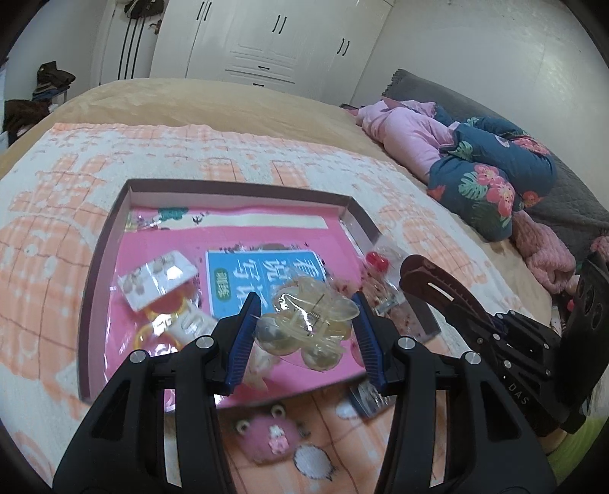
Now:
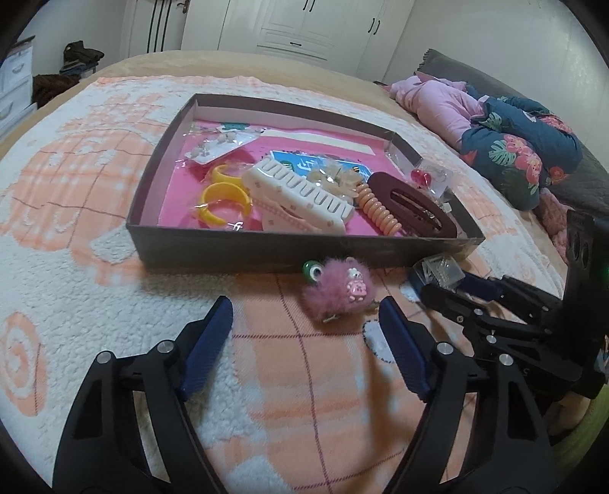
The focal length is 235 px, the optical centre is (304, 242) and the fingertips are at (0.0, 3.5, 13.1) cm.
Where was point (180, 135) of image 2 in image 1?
[113, 243]
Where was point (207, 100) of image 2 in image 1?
[142, 185]
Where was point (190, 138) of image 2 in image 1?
[126, 238]
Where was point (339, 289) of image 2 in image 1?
[262, 446]
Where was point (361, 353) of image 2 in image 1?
[292, 475]
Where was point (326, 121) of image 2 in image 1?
[273, 196]
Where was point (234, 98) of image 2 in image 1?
[168, 182]
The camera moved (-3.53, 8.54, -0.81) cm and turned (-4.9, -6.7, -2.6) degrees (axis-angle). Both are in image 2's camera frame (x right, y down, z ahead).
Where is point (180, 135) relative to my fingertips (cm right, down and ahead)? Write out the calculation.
Match in image 1: (113, 243)
Lens distortion: too large to triangulate
Estimated depth ~ 19.1 cm
Right of the camera ~ -12.2 cm
Down from the camera ~ -10.5 cm
Offset = (right, down, depth) - fingertips = (-12.2, -10.5, 19.1) - (0.0, 3.5, 13.1) = (-12.2, -14.0, 6.0) cm
Would closing now pinch that exact spot? no
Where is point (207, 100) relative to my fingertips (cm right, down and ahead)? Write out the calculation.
Match in image 1: (142, 185)
Lens distortion: too large to triangulate
Estimated depth ~ 23.4 cm
Right of the camera ~ -12.0 cm
Down from the camera ~ -17.6 cm
Offset = (right, down, depth) - fingertips = (-12.0, -17.6, 23.4) - (0.0, 3.5, 13.1) = (-12.0, -21.1, 10.3) cm
Would closing now pinch that exact spot? no
